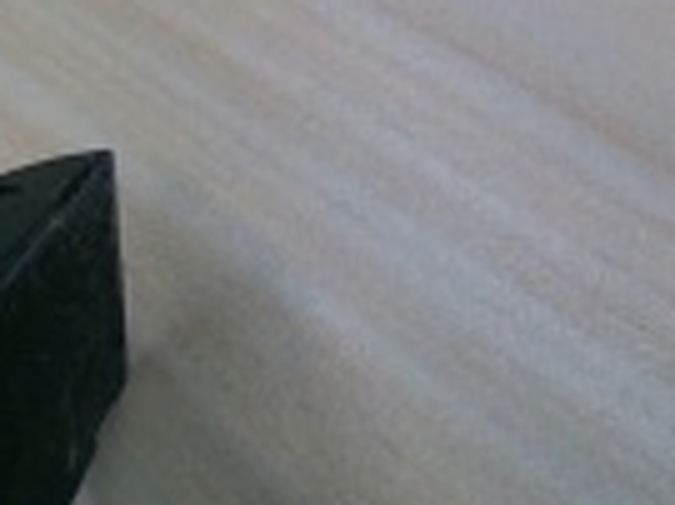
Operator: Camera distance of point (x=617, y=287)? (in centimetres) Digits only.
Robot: 10.8
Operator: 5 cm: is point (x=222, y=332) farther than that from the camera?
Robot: yep
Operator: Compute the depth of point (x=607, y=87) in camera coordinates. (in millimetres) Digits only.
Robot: 116
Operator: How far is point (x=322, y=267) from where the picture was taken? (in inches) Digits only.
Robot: 4.4
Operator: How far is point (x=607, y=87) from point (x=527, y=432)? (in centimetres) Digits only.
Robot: 3.9
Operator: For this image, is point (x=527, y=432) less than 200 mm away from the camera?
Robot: yep
